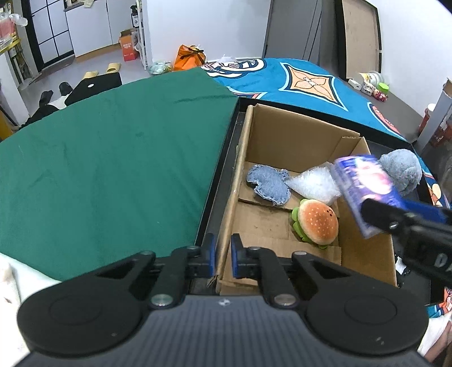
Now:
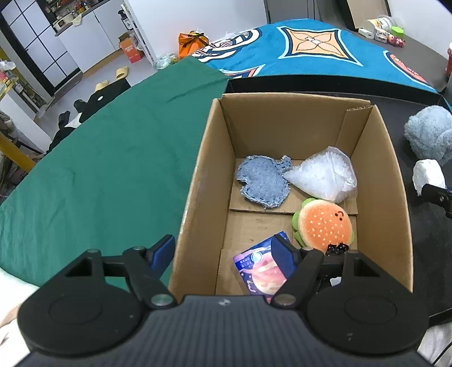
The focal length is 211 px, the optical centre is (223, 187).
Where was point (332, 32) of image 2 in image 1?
[327, 78]
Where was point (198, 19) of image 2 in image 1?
[201, 36]
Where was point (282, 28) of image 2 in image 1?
[284, 64]
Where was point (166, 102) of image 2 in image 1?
[175, 102]
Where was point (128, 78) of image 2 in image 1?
[120, 74]
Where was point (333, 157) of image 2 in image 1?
[328, 170]
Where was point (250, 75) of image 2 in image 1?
[253, 98]
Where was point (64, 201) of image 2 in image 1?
[51, 171]
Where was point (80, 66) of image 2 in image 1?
[75, 50]
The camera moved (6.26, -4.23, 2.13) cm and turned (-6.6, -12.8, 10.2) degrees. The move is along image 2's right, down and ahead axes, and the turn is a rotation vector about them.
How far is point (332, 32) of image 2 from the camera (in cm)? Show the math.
In image 1: (327, 78)
Lens distortion: too large to triangulate
Depth by eye ~ 35.2 cm
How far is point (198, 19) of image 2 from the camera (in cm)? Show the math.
In image 1: (201, 36)
Lens distortion: too large to triangulate
Depth by eye ~ 98.0 cm
